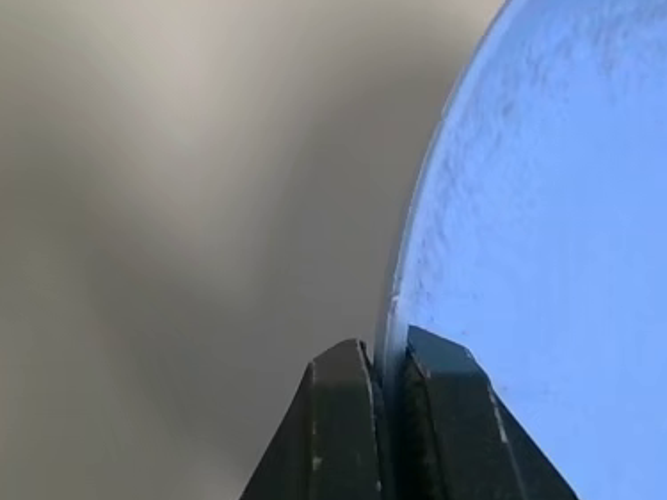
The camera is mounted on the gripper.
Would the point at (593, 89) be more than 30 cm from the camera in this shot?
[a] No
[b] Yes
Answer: a
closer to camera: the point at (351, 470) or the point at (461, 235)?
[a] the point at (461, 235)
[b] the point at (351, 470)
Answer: b
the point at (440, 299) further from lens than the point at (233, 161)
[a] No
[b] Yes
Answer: a
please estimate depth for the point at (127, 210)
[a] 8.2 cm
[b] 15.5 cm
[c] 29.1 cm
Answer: b
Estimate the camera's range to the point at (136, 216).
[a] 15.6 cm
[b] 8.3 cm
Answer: a
